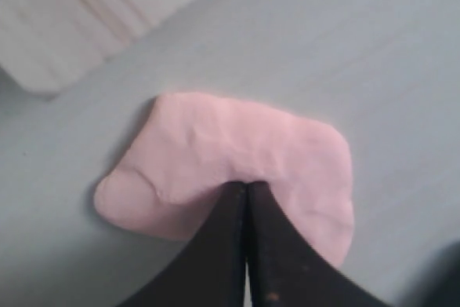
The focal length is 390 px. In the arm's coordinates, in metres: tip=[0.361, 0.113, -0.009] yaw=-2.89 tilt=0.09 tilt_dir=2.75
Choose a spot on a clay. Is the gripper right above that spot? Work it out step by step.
Clay: pixel (201, 141)
Where the gripper would land: (244, 193)
Gap right in the picture ≈ -0.014 m
Gap up in the picture ≈ 0.024 m
Picture right, in the arm's axes = (cos(yaw), sin(yaw)) = (cos(-2.89), sin(-2.89)) = (-0.969, -0.249)
Picture up, in the arm's axes = (-sin(yaw), cos(yaw)) = (0.249, -0.969)
Move = gap right × picture right + gap up × picture up = -0.014 × (-0.969, -0.249) + 0.024 × (0.249, -0.969) = (0.020, -0.020) m
New position = tip + move = (0.361, 0.113) + (0.020, -0.020) = (0.381, 0.093) m
Distance to move = √(0.020² + (-0.020)²) = 0.028 m
Lined up (within 0.02 m)? 0.028 ≥ 0.02, so no
